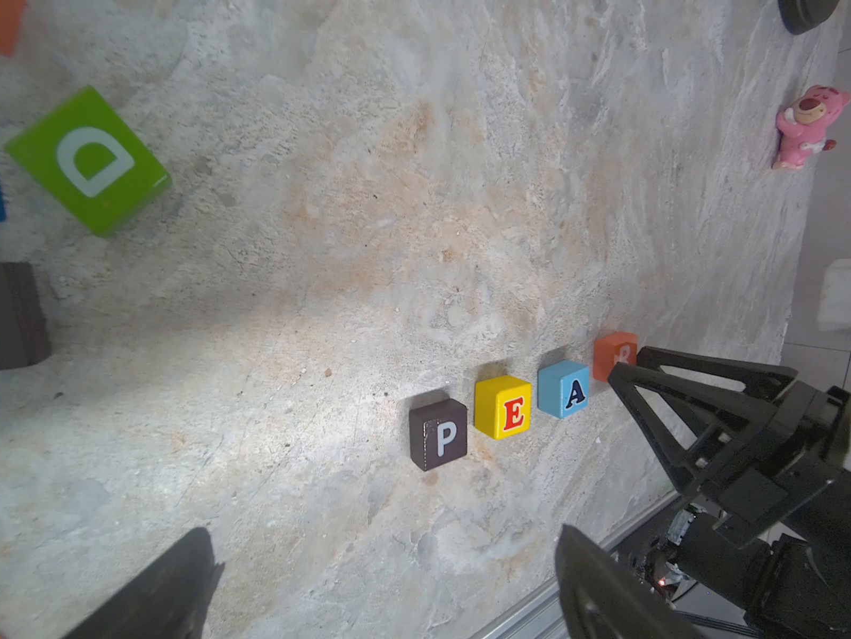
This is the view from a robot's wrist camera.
Robot self-check: advance 27 millimetres in gripper direction; still short of the green block at x=80, y=149? yes
is the gripper right of the green block at x=80, y=149 yes
how far is the orange picture block at x=616, y=349 away from the gripper tips
Report lengths in mm. A rough figure will do. 238 millimetres
Estimate the distance between the camera and the blue block at x=562, y=380. Report lengths in mm. A rough figure will do. 231 millimetres
Give me the side offset to the blue block at x=562, y=380, measured from the fingertips. Report lengths in mm. A rough figure will do. 114 millimetres to the right
In the end effector's frame, where vertically is the green block at x=80, y=149 compared with the gripper's line of pointing, in mm? A rough figure will do. 87 millimetres up
